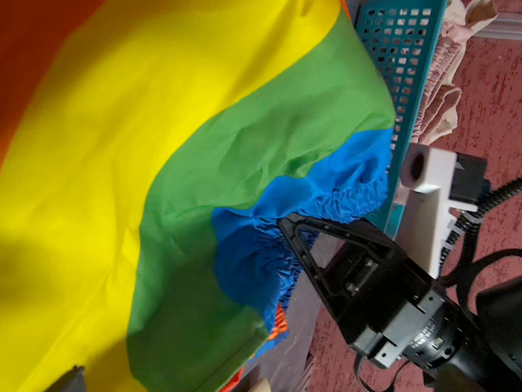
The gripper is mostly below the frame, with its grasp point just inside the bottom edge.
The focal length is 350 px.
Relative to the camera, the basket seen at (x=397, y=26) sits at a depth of 425 millimetres.
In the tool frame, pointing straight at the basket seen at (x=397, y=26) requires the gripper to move up.
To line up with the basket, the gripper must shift right.
